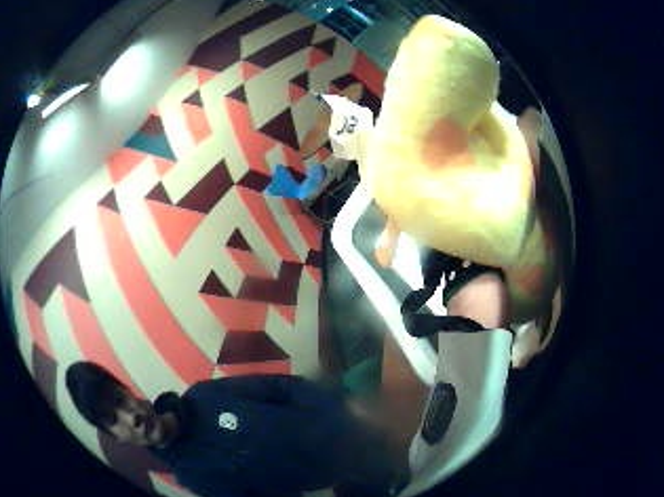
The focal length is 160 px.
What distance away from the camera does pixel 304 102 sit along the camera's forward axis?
5.561ft

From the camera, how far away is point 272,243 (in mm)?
1678

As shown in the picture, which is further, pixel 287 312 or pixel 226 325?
pixel 287 312

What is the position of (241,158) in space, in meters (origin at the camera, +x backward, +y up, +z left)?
(-1.554, 1.070, 1.027)

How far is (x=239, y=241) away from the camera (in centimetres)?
135.1

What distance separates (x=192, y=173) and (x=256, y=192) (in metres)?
0.810

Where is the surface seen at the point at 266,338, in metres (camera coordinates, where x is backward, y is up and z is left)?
(-1.076, -0.689, 0.458)

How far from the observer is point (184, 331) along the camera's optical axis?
658mm

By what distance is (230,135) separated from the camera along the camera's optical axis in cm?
136.5

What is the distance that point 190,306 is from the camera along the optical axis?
77.4 cm

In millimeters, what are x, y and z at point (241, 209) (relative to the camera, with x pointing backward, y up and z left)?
(-1525, 416, 948)

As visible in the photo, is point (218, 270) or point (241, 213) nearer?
point (218, 270)

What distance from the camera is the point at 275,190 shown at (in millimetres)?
1614

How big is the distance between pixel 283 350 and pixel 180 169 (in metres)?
1.918

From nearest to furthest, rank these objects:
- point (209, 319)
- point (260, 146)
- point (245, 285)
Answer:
point (209, 319), point (245, 285), point (260, 146)

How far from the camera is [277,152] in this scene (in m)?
1.837

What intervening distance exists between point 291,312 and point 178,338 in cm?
94.1

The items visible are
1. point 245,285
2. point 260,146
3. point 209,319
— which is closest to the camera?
point 209,319

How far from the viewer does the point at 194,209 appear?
3.604 feet

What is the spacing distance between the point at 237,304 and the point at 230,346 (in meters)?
0.320

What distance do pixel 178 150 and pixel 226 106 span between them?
77.7 centimetres

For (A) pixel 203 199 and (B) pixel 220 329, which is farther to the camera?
(A) pixel 203 199

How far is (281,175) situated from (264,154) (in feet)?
1.452
